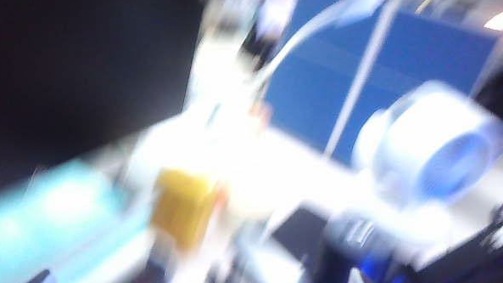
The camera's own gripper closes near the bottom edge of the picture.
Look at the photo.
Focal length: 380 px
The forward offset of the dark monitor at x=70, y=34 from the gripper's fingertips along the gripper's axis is 27.7cm.
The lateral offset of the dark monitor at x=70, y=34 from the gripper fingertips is 14.5cm to the left.
